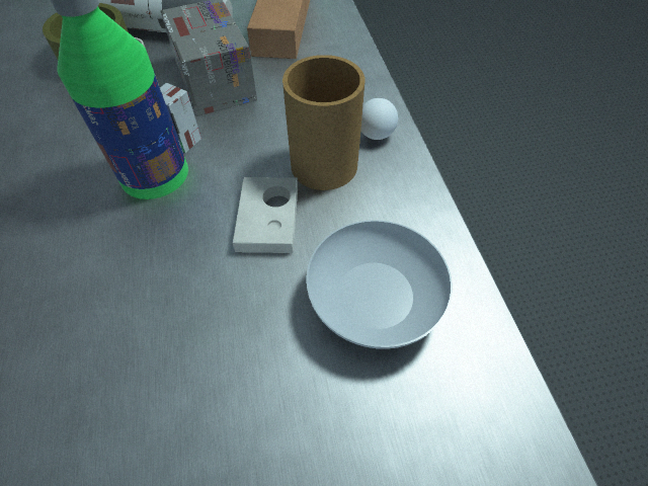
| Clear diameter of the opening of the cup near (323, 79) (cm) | 6 centimetres |
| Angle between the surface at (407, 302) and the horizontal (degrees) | 1 degree |
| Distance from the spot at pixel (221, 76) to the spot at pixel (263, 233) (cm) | 20 centimetres |
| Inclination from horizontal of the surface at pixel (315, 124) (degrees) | 90 degrees |
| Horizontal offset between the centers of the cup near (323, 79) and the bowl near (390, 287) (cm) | 16 centimetres |
